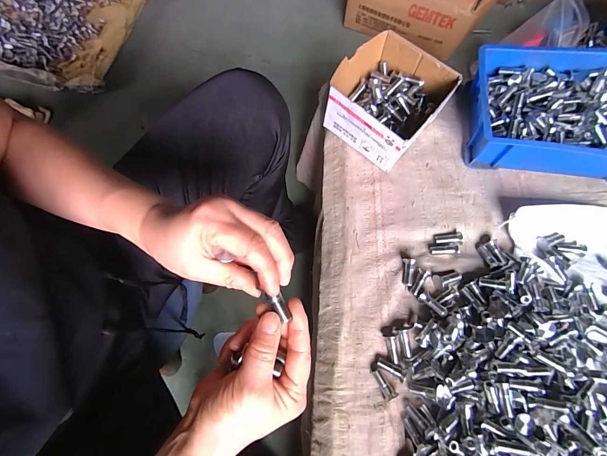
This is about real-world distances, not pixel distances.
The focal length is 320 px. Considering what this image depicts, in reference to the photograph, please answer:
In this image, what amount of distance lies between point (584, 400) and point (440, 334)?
171 mm

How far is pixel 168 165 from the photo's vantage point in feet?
1.263

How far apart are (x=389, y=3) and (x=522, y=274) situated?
33.33 inches

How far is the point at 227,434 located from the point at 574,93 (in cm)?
62.0

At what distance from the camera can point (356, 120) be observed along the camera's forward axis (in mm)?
438

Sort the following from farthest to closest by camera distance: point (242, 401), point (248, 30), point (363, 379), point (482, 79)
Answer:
1. point (248, 30)
2. point (482, 79)
3. point (363, 379)
4. point (242, 401)

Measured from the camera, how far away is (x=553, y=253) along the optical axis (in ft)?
1.461

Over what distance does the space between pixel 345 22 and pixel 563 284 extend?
0.948 m

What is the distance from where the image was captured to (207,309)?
685 mm

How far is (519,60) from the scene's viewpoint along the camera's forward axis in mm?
482

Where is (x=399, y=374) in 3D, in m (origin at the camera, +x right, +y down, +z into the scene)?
(0.113, 0.173, 0.377)

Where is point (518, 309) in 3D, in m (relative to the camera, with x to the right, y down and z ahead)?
(0.263, 0.099, 0.389)

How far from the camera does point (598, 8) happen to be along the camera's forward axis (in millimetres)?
1175

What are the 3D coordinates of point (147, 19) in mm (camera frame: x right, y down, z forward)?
(-489, -653, 998)

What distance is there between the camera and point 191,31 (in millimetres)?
1035

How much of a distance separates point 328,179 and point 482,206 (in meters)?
0.229

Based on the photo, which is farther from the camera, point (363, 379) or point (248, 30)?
point (248, 30)

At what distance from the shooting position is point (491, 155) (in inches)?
18.24

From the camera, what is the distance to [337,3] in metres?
1.054

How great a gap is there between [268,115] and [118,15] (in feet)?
3.189

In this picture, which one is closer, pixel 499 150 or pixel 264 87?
pixel 264 87

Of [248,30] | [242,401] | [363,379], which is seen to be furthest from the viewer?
[248,30]
